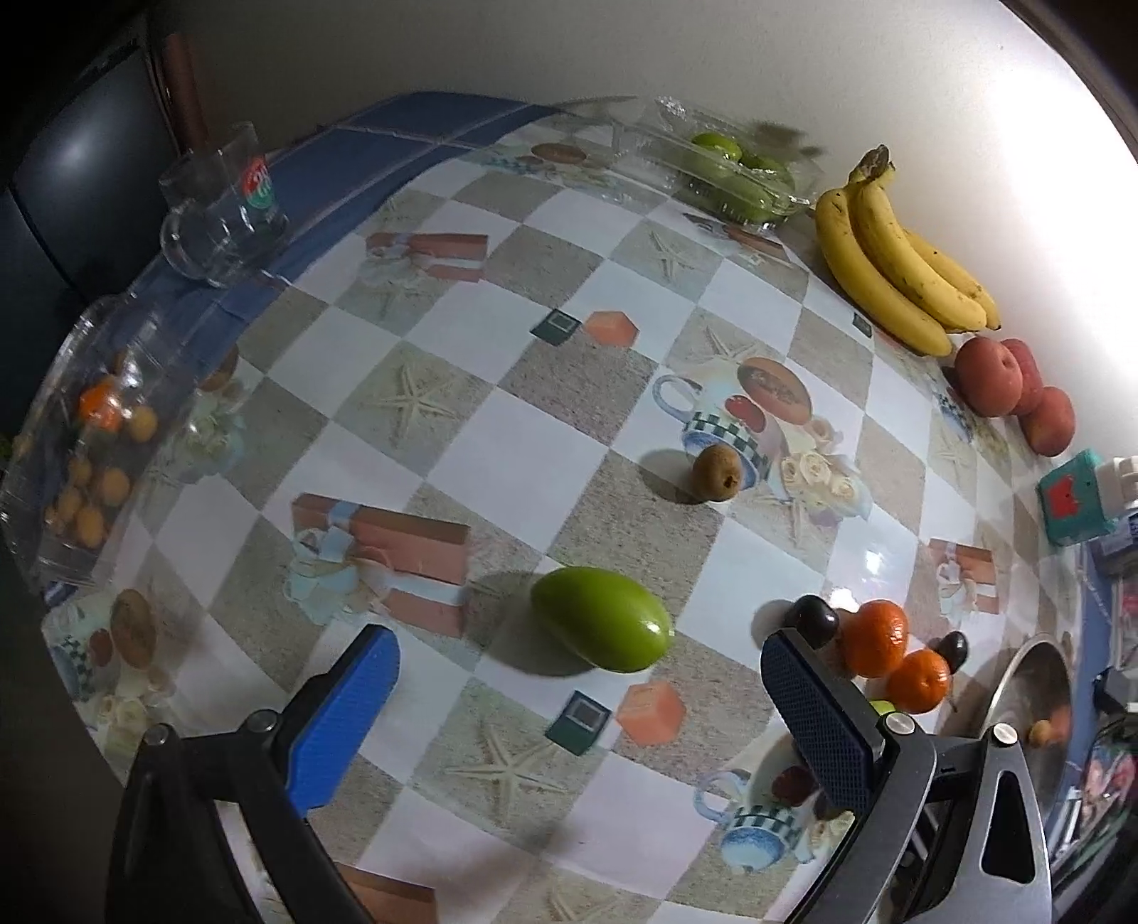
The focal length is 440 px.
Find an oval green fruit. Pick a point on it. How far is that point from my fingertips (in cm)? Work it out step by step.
Where the fingertips would meet: at (575, 614), depth: about 13.1 cm
Oval green fruit: at (598, 614), depth: about 15.2 cm
Forward = object depth - fingertip depth = 15.2 - 13.1 = 2.1 cm
Right of the fingertips: about 0.8 cm
Down from the fingertips: about 0.6 cm
Straight-line distance = sqrt(forward^2 + right^2 + down^2) = sqrt(2.1^2 + 0.8^2 + 0.6^2) = 2.3 cm
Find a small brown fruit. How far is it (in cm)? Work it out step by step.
Location: (717, 473)
Edge pixels: (717, 443), (717, 500)
Size in the image = 500 - 443 = 57 px
True size: about 2.6 cm
Depth = focal length * true size / size in the image = 440 * 2.6 / 57 = 20.1 cm
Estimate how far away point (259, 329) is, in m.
0.214
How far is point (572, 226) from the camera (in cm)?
26.1
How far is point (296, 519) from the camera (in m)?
0.180
